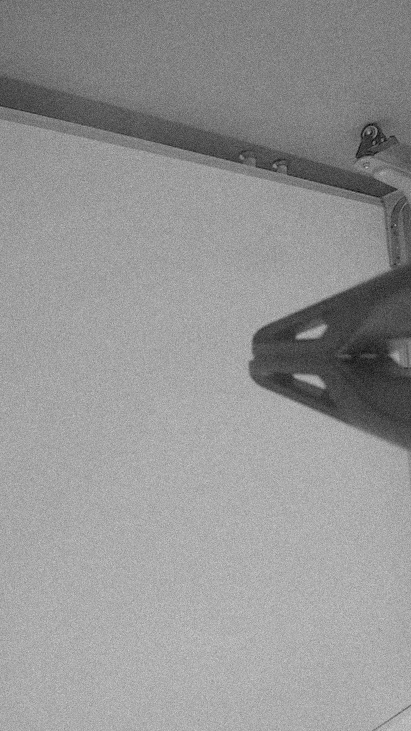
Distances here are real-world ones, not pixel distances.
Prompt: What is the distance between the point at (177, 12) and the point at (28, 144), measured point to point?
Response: The direct distance between the point at (177, 12) and the point at (28, 144) works out to 11.1 in.

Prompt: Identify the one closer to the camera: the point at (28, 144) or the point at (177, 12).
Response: Of the point at (28, 144) and the point at (177, 12), nearest the camera position is the point at (177, 12).

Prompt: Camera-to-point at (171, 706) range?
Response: The z-distance from the camera to the point at (171, 706) is 29.5 in.

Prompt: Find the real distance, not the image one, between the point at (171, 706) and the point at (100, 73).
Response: Straight-line distance, the point at (171, 706) to the point at (100, 73): 39.3 in.

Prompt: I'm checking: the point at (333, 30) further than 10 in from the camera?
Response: yep

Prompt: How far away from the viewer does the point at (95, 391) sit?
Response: The distance from the camera to the point at (95, 391) is 29.2 in.

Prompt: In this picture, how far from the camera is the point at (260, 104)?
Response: The point at (260, 104) has a depth from the camera of 32.9 in.

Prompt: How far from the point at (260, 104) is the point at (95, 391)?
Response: The point at (95, 391) and the point at (260, 104) are 22.5 in apart.

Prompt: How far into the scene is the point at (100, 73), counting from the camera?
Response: From where the picture was taken, the point at (100, 73) is about 28.8 in away.

